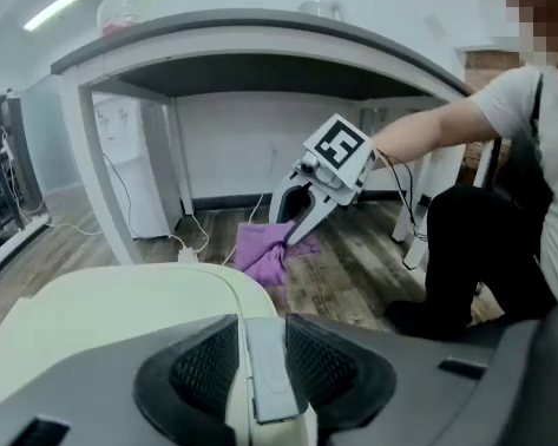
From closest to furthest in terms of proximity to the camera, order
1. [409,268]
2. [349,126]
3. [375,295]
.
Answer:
1. [349,126]
2. [375,295]
3. [409,268]

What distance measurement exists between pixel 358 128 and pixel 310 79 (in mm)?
640

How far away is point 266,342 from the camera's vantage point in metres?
0.10

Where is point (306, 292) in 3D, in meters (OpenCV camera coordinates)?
(0.102, 0.253, 0.631)

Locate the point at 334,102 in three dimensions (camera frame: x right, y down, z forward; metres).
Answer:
(0.354, -0.752, 0.983)

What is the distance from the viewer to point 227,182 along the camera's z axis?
111.4cm

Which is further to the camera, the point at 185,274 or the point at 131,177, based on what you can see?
the point at 131,177

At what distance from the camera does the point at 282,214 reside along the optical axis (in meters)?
0.28

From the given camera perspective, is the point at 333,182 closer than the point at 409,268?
Yes

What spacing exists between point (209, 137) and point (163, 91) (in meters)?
0.39

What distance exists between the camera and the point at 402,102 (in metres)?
0.66

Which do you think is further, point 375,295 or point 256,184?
point 256,184

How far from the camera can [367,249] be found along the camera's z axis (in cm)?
86.8

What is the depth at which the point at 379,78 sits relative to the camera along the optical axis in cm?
44.4

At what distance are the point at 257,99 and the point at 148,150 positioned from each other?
0.65 m

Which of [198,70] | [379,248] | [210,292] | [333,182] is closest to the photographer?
[210,292]

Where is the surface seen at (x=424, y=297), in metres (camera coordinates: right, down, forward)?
(0.607, 0.304, 0.605)

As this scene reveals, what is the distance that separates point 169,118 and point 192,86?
0.32 m

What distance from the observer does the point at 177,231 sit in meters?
0.93

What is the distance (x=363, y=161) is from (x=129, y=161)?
91.3 centimetres

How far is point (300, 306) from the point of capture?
57.4 cm

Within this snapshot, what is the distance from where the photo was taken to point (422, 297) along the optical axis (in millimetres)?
604

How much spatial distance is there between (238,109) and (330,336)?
1.12m
